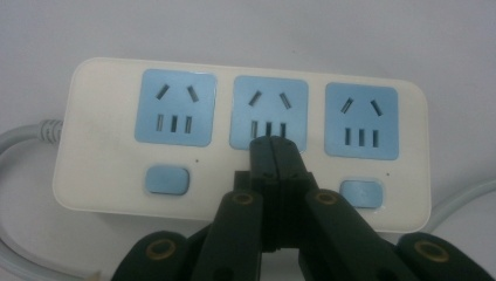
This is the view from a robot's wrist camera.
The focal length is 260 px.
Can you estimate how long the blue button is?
18 millimeters

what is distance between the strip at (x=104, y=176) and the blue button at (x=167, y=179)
27 millimeters

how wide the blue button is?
11 millimeters

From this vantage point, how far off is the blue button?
103 millimeters

